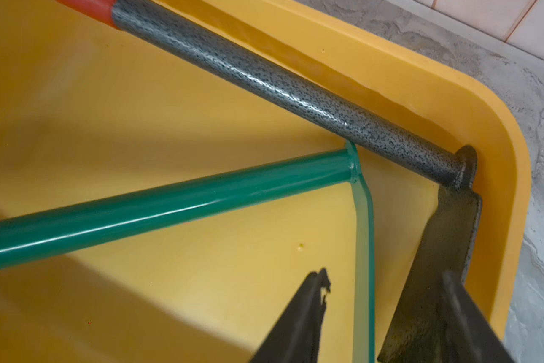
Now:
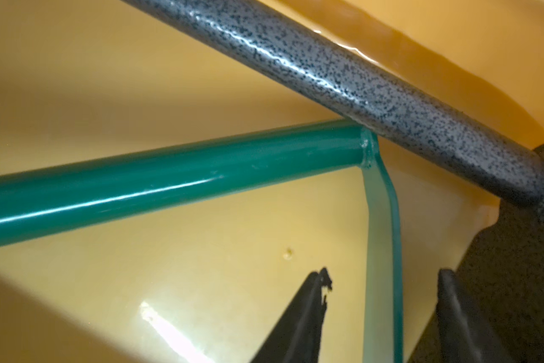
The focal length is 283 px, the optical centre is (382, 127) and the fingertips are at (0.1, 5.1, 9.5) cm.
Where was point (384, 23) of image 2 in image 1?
[365, 86]
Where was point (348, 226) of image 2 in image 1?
[342, 225]
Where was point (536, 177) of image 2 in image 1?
[452, 167]
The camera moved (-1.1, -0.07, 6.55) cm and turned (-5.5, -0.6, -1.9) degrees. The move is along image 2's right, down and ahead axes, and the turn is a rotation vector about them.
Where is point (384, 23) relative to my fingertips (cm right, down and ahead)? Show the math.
Match in image 1: (365, 86)
Lens distortion: small
With the camera's turn undone = (365, 86) rotated by (5.5, 0.6, 1.9) degrees = (370, 57)
Disparity in y = 57 - 23 = 34 px
Pixels from centre = 57 - 127 = -70 px
Depth = (focal length * move down - pixels from centre * move ahead) / disparity = (283 * (-0.07) - (-70) * 6.55) / 34 = (-19.81 - (-458.5)) / 34 = 438.69 / 34 = 12.9 cm
Right of the camera ≈ 0.1 cm
Down from the camera ≈ -4.4 cm
Offset = (right, down, depth) - fingertips = (0.1, -4.4, 12.9) - (0.1, 5.1, 9.5) = (0.0, -9.5, 3.4) cm
Is that point where the fingertips would close? no
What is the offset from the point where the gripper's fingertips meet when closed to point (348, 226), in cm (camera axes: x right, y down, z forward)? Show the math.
Match in image 1: (342, 225)
Lens distortion: small, but non-square pixels can throw off triangulation
Estimated depth ≈ 14.3 cm
Right of the camera ≈ -1.7 cm
Down from the camera ≈ 4.7 cm
Offset = (right, down, depth) - fingertips = (-1.7, 4.7, 14.3) - (0.1, 5.1, 9.5) = (-1.8, -0.4, 4.8) cm
Is that point where the fingertips would close? no
